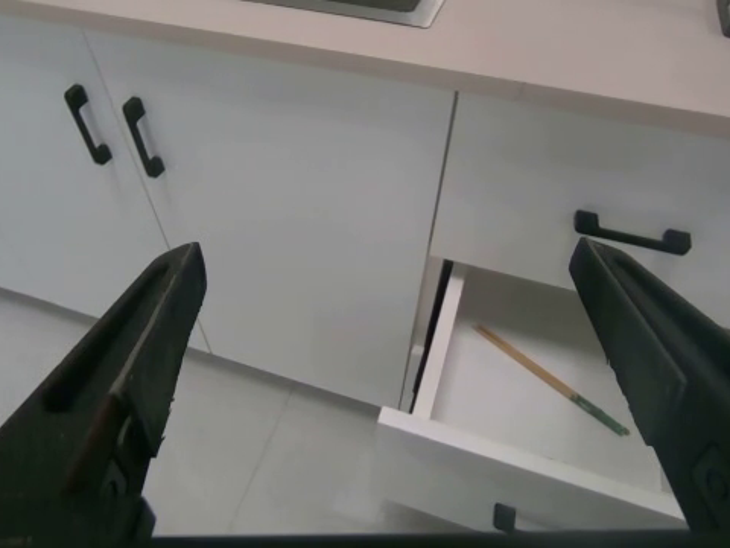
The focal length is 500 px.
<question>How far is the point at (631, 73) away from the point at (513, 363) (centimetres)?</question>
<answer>41.5</answer>
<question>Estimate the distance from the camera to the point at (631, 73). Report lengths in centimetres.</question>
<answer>38.7</answer>
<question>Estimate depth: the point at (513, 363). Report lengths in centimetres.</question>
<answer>69.5</answer>
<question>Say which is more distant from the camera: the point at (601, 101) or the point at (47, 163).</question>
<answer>point at (47, 163)</answer>
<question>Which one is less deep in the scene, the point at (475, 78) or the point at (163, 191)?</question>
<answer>point at (475, 78)</answer>
